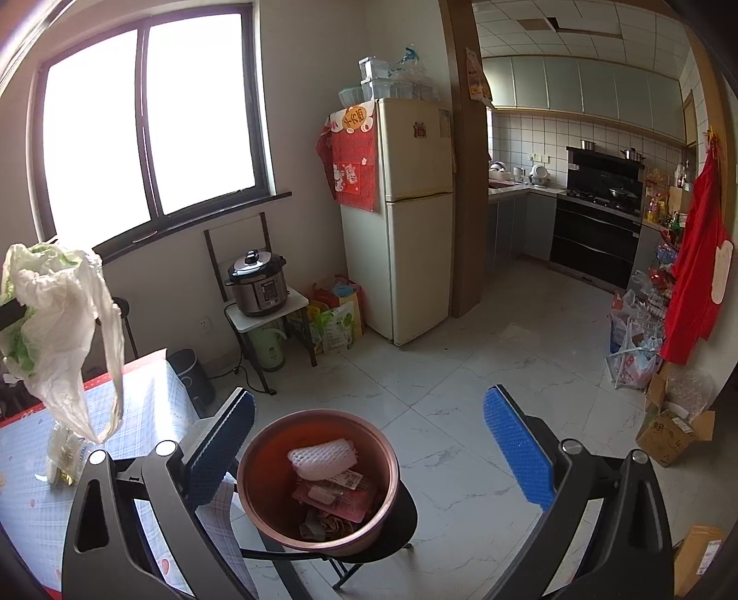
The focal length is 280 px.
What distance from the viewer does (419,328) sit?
1741mm

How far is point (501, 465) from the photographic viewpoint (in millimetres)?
963

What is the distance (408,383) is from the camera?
146.0 centimetres

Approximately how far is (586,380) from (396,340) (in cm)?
120.5

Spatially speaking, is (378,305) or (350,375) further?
(378,305)

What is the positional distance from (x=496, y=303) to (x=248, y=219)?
6.002ft

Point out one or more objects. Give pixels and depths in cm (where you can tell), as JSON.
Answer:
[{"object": "white foam fruit net", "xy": [323, 457]}, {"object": "low black stool", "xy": [401, 522], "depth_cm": 49.4}, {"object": "pink wrapper", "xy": [335, 496], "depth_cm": 43.5}, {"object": "copper-brown trash basin", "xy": [318, 480], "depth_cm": 45.9}]

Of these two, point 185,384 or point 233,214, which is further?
point 233,214

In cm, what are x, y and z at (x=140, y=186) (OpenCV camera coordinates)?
(-123.4, -65.8, 106.9)

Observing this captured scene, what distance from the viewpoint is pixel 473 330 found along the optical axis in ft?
5.878

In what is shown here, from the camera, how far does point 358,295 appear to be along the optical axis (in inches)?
70.79

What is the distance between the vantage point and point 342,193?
1.521 meters

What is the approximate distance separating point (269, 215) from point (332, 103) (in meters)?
0.827

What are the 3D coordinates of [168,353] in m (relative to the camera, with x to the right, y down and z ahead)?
(-1.180, 0.277, 1.368)

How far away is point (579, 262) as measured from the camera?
2.212m

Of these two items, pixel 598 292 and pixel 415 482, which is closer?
pixel 415 482

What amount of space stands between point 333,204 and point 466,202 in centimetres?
83.3

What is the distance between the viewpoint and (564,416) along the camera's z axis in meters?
1.095
